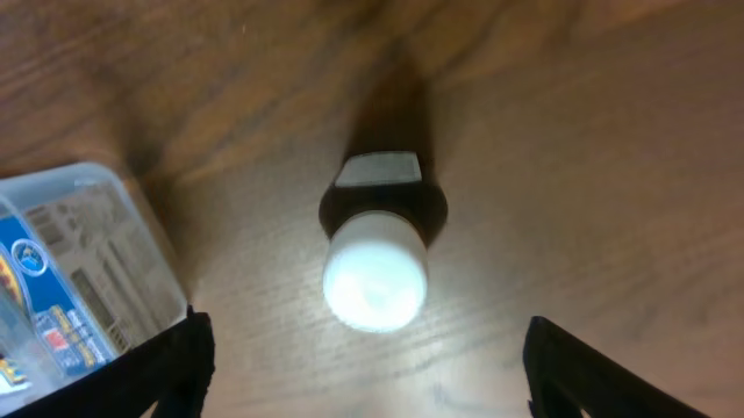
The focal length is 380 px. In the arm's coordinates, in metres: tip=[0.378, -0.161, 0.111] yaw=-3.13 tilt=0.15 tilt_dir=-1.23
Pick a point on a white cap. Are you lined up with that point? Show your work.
White cap: at (376, 265)
Spot straight below the gripper: (369, 324)
Error right in the image ≈ 0.001 m
Error up in the image ≈ 0.018 m
Image right, in the arm's axes = (cos(yaw), sin(yaw)) = (cos(-3.13), sin(-3.13)) = (-1.000, -0.012)
Image up, in the arm's axes = (-sin(yaw), cos(yaw)) = (0.012, -1.000)
Move = error right * image right + error up * image up = 0.001 * (-1.000, -0.012) + 0.018 * (0.012, -1.000) = (-0.001, -0.018) m
Target = tip + move = (0.378, -0.161) + (-0.001, -0.018) = (0.377, -0.179) m
Distance to move = sqrt((-0.001)^2 + (-0.018)^2) = 0.018 m
Lined up (within 0.02 m)? 0.018 < 0.02, so yes
